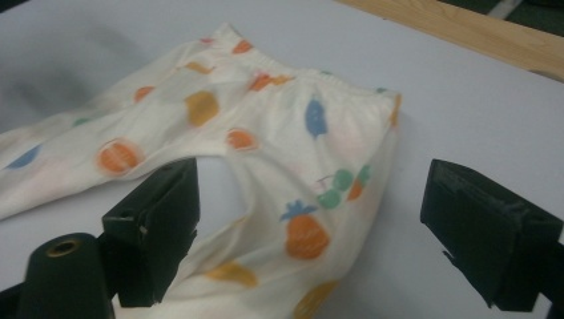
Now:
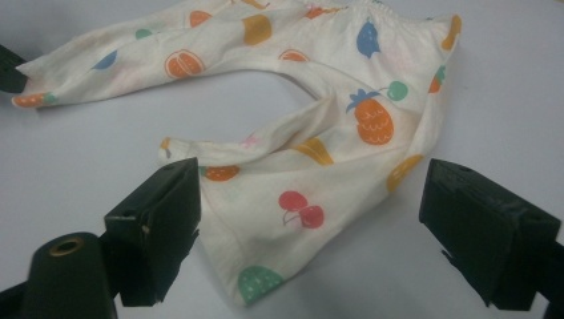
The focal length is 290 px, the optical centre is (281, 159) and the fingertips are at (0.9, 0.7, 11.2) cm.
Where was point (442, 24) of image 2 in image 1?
[389, 100]
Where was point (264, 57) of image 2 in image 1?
[209, 142]
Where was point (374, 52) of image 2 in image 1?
[319, 134]
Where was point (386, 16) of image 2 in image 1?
[334, 90]
